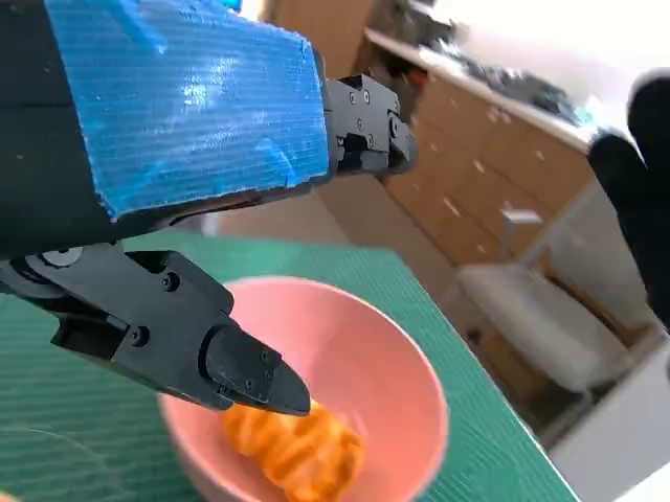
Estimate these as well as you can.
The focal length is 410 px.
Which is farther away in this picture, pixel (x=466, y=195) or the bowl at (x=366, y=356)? Pixel (x=466, y=195)
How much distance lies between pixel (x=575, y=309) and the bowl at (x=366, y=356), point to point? 1.23m
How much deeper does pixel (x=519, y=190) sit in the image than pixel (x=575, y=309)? 0.51m
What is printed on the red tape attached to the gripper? The tape attached to the gripper is blue rather than red, and no printing is visible on it.
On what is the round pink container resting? The round pink container is resting on a green surface.
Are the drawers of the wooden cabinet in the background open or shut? The drawers of the wooden cabinet appear to be shut.
